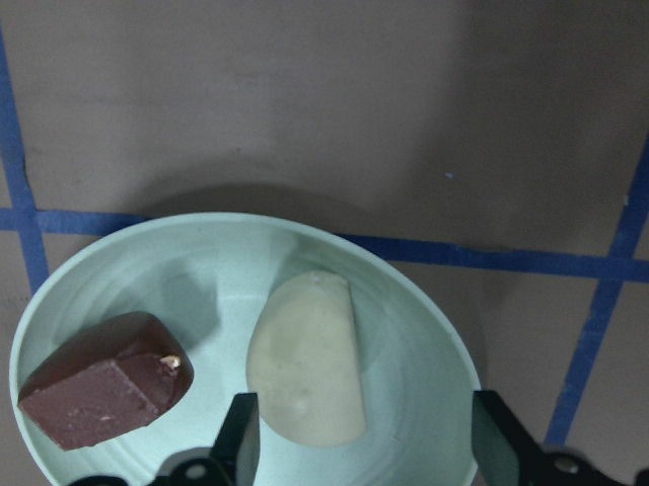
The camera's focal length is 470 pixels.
Judge whether the spot at pixel 586,391 lies more than 500 mm away from the camera. -> No
What's the depth of the spot at pixel 100,453 in this frame? -> Approximately 226 mm
Find the real distance, not the image one, between the spot at pixel 412,87 and the spot at pixel 103,428. -> Approximately 169 mm
